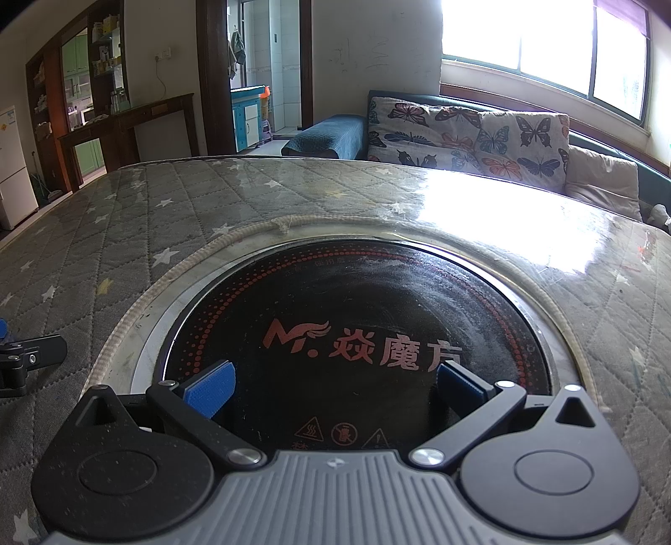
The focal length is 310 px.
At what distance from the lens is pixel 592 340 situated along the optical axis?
0.169 m

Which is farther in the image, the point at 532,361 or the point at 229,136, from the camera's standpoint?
the point at 229,136

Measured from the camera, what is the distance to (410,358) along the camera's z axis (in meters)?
0.168

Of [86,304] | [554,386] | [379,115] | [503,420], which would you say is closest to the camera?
[503,420]

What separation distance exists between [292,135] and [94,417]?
12.574 feet

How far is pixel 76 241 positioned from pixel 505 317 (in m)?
0.439

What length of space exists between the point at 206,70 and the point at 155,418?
2.405 metres

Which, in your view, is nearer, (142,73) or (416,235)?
(416,235)

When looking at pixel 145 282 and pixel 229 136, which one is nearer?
pixel 145 282

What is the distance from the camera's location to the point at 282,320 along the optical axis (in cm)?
18.9

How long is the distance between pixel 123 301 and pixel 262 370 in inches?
5.00

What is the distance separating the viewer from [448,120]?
1.395 m

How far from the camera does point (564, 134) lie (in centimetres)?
123.8

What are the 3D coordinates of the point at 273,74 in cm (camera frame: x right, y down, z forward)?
(-85.0, -271.4, 338.7)

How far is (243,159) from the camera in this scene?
45.9cm

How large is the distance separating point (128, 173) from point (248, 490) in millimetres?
629

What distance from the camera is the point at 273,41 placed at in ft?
10.318

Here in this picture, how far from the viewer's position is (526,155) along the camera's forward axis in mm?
1342

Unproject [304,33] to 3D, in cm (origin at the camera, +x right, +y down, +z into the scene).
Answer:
(-20.5, -151.9, 146.0)

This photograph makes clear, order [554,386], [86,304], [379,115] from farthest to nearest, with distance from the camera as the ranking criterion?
[379,115], [86,304], [554,386]

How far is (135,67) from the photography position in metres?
1.702

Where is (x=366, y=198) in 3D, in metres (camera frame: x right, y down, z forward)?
(0.031, -0.091, 0.335)

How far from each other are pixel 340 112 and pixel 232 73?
1869 mm
